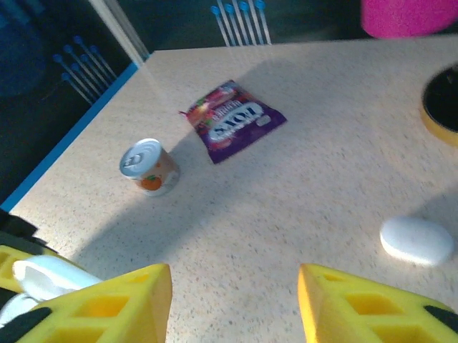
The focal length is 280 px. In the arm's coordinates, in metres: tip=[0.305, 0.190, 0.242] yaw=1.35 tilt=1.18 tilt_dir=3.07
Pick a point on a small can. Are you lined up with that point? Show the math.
Small can: at (145, 163)
Where the gripper would land, going straight down: below the picture
Error right in the picture ≈ -0.198 m
Error up in the picture ≈ 0.249 m
Picture right, in the arm's axes = (cos(yaw), sin(yaw)) = (cos(1.35), sin(1.35)) = (0.219, 0.976)
Picture up, in the arm's axes = (-sin(yaw), cos(yaw)) = (-0.976, 0.219)
Move = error right × picture right + error up × picture up = -0.198 × (0.219, 0.976) + 0.249 × (-0.976, 0.219) = (-0.286, -0.139) m
New position = tip + move = (0.305, 0.190) + (-0.286, -0.139) = (0.019, 0.051) m
Length of the move = √((-0.286)² + (-0.139)²) = 0.318 m
Lined up (within 0.02 m)? 0.318 ≥ 0.02, so no
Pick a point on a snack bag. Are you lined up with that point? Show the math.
Snack bag: at (230, 119)
Where the gripper would land, going straight down: below the picture
Error right in the picture ≈ -0.072 m
Error up in the picture ≈ 0.324 m
Picture right, in the arm's axes = (cos(yaw), sin(yaw)) = (cos(1.35), sin(1.35)) = (0.219, 0.976)
Picture up, in the arm's axes = (-sin(yaw), cos(yaw)) = (-0.976, 0.219)
Move = error right × picture right + error up × picture up = -0.072 × (0.219, 0.976) + 0.324 × (-0.976, 0.219) = (-0.332, 0.001) m
New position = tip + move = (0.305, 0.190) + (-0.332, 0.001) = (-0.027, 0.191) m
Length of the move = √((-0.332)² + 0.001²) = 0.332 m
Lined up (within 0.02 m)? 0.332 ≥ 0.02, so no
